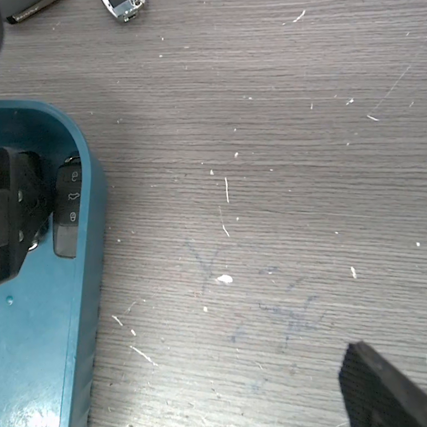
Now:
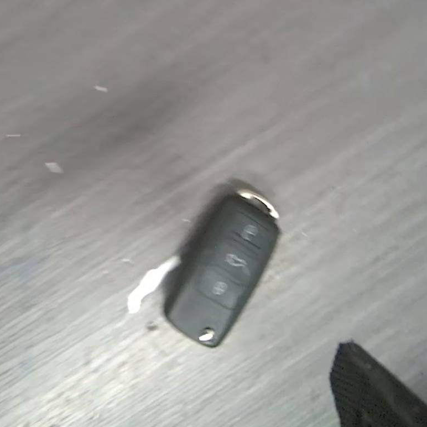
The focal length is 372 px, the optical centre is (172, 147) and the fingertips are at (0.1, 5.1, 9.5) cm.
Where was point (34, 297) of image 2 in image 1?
[289, 348]
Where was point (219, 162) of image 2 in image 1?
out of view
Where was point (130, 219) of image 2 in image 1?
[393, 349]
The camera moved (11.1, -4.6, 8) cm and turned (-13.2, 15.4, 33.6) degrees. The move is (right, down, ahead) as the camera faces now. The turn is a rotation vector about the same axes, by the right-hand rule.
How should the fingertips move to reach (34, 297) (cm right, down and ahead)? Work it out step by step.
In image 1: (289, 348)
Lens distortion: small
Corrected for the turn = (289, 348) rotated by (13.2, -15.4, -33.6) degrees = (241, 186)
Disparity in x = 241 - 34 = 207 px
Pixels from centre = 241 - 172 = 69 px
Depth = (focal length * move right - pixels from centre * move ahead) / disparity = (372 * 11.1 - 69 * 8) / 207 = (4129.2 - 552) / 207 = 3577.2 / 207 = 17.3 cm
Right of the camera ≈ -6.4 cm
Down from the camera ≈ 6.5 cm
From the fingertips = (right, down, depth) - fingertips = (-6.4, 6.5, 17.3) - (0.1, 5.1, 9.5) = (-6.5, 1.4, 7.8) cm
If I closed now, would that point be between the fingertips? no
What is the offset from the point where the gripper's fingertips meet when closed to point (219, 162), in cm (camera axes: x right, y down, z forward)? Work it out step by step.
In image 1: out of view, so can't triangulate
Depth by eye ≈ 17.7 cm
Right of the camera = (x - centre x) * depth / focal length = (219 - 172) * 17.7 / 372 = 2.2 cm
Down from the camera = (y - centre y) * depth / focal length = (162 - 147) * 17.7 / 372 = 0.7 cm
From the fingertips = (right, down, depth) - fingertips = (2.2, 0.7, 17.7) - (0.1, 5.1, 9.5) = (2.1, -4.4, 8.2) cm
If I closed now, would that point be between the fingertips? no
